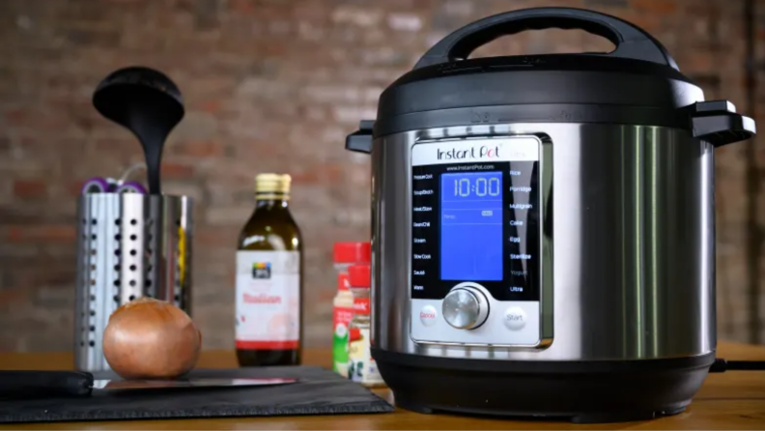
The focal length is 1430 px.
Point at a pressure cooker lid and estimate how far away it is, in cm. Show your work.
Pixel: (539, 77)
Opposite edges: (382, 92), (693, 83)
Size in the image = √((693 − 382)² + (92 − 83)²) = 311 px
Actual size ≈ 24.8 cm
Depth = focal length × actual size ÷ size in the image = 1430 × 24.8 ÷ 311 = 114.0 cm
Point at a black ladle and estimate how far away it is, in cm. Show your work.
Pixel: (142, 110)
Opposite edges: (125, 68), (160, 192)
Size in the image = √((160 − 125)² + (192 − 68)²) = 129 px
Actual size ≈ 13.8 cm
Depth = focal length × actual size ÷ size in the image = 1430 × 13.8 ÷ 129 = 153.0 cm
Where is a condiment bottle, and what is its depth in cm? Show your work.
Pixel: (269, 280)
Opposite edges: (265, 365), (272, 174)
Size in the image = √((272 − 265)² + (365 − 174)²) = 191 px
Actual size ≈ 20.5 cm
Depth = focal length × actual size ÷ size in the image = 1430 × 20.5 ÷ 191 = 153.5 cm
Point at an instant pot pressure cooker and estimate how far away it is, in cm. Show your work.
Pixel: (546, 225)
Opposite edges: (537, 414), (554, 8)
Size in the image = √((554 − 537)² + (414 − 8)²) = 406 px
Actual size ≈ 32.2 cm
Depth = focal length × actual size ÷ size in the image = 1430 × 32.2 ÷ 406 = 113.4 cm
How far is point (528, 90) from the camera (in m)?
1.13
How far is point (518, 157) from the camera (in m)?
1.12
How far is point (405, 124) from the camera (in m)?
1.17
